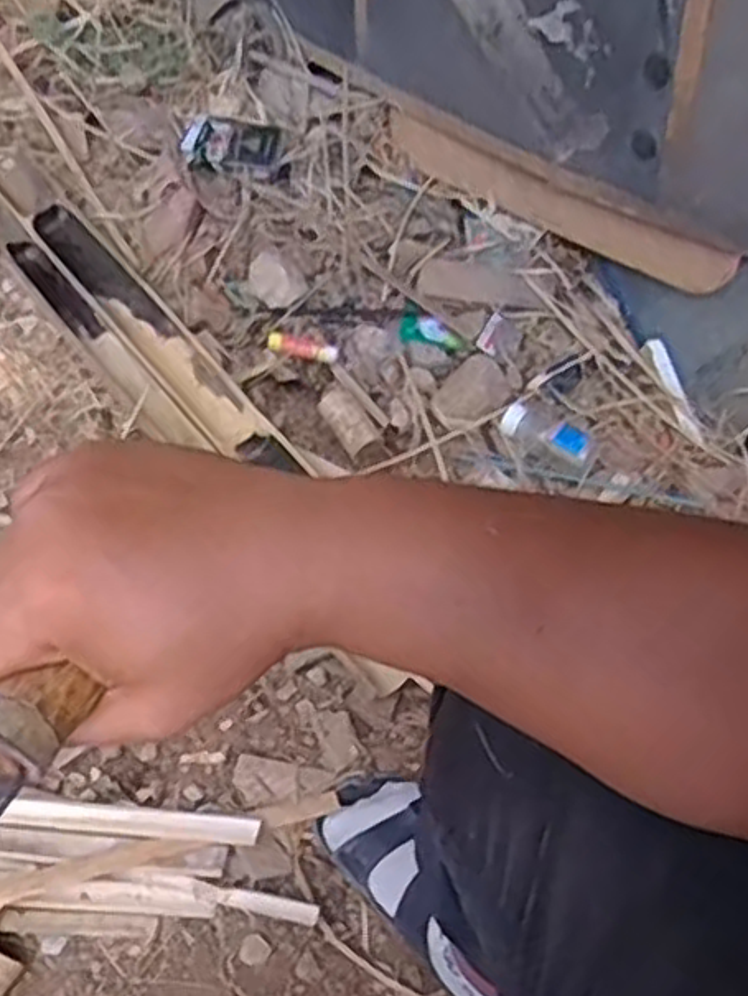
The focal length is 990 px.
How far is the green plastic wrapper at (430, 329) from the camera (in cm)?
99.3
